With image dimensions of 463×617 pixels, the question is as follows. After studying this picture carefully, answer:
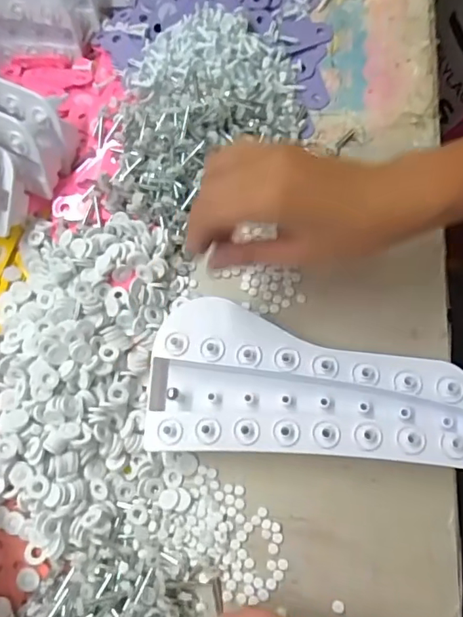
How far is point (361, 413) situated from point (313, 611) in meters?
0.139

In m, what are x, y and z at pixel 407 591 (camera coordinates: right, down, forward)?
(0.119, 0.193, 0.343)

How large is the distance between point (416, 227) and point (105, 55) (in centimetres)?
35.6

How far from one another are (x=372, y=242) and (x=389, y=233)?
1.2cm

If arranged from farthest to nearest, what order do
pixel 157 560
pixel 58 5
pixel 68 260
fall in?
1. pixel 58 5
2. pixel 68 260
3. pixel 157 560

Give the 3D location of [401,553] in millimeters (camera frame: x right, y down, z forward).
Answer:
(117, 171, 350)

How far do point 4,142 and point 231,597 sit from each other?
1.293 ft

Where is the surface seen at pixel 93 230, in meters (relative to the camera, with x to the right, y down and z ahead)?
(-0.117, -0.065, 0.413)

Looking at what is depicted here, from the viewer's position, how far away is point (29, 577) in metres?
0.350

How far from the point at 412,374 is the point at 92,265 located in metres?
0.259

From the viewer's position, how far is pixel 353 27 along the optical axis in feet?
1.614

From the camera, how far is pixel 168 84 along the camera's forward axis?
0.425 m

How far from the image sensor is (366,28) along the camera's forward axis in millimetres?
490

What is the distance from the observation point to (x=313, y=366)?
1.180 ft

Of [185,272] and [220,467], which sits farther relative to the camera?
[185,272]

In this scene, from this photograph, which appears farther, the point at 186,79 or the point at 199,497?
the point at 186,79

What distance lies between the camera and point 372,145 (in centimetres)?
44.7

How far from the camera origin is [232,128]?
42.1 cm

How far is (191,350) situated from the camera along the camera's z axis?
37.4 cm

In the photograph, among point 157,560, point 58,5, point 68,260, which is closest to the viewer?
point 157,560

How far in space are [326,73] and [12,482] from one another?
0.450m

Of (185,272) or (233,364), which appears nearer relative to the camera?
(233,364)

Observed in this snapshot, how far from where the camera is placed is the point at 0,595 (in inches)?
13.84
